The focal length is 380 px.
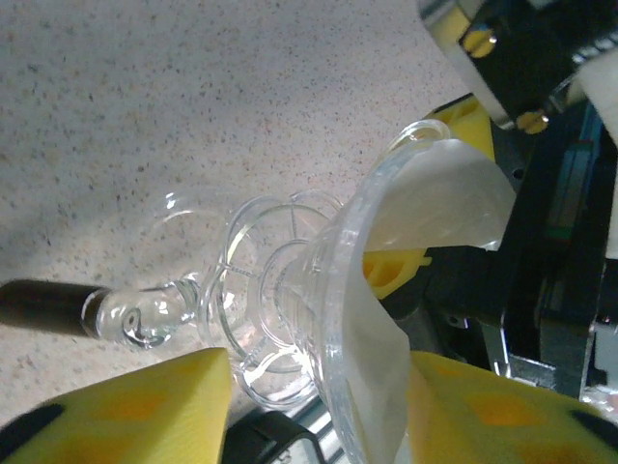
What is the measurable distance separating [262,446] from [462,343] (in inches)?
7.45

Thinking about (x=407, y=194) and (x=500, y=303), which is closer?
(x=500, y=303)

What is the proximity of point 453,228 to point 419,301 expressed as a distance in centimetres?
5.0

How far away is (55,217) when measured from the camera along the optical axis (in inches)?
8.16

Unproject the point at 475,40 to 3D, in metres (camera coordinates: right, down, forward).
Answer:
(0.032, -0.037, 0.072)

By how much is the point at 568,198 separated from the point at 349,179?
0.838 feet

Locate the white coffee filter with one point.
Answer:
(435, 193)

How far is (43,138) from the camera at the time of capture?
0.673 feet

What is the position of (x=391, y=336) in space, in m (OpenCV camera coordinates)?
(0.022, 0.028, 0.099)

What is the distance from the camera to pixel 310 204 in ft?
1.06

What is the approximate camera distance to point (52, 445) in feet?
0.18

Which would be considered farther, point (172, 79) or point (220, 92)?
point (220, 92)

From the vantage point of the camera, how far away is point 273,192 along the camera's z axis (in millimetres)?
298

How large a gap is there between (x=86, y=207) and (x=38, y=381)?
0.319 ft

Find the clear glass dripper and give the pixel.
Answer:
[338, 290]

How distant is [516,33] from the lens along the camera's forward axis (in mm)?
68

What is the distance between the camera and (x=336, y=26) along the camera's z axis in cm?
34.7

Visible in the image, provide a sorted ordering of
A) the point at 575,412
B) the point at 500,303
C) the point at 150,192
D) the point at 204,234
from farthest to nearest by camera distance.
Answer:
the point at 204,234, the point at 150,192, the point at 500,303, the point at 575,412

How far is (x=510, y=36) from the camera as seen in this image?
0.225ft
